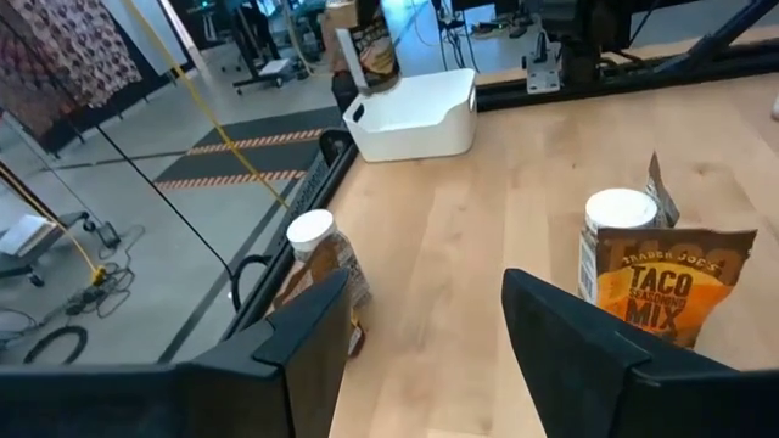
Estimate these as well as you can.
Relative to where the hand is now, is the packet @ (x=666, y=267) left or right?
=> right
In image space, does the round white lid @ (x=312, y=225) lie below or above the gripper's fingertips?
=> above
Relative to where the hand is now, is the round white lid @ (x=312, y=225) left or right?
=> left
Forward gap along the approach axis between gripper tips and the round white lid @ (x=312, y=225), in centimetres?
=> 24.0 centimetres
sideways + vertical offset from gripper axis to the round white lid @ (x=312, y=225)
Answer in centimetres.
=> 8.4 centimetres left / 6.9 centimetres down
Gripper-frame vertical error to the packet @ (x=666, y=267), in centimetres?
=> 5.6 centimetres down
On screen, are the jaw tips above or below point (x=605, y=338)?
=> above
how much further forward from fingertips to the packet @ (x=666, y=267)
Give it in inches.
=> 5.1 inches
